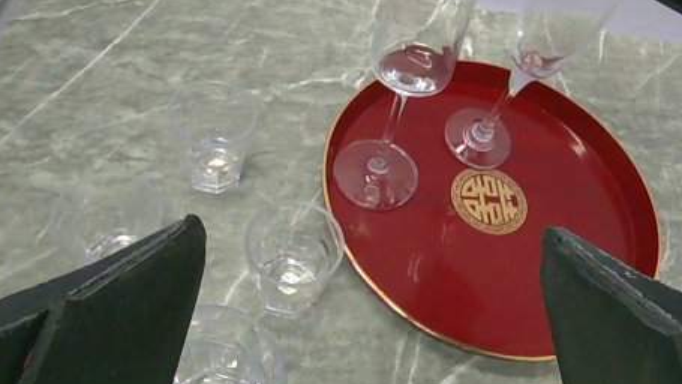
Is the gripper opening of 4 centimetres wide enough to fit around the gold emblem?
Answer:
no
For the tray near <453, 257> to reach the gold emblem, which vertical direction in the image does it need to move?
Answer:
up
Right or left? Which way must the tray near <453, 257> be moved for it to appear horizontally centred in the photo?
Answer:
left
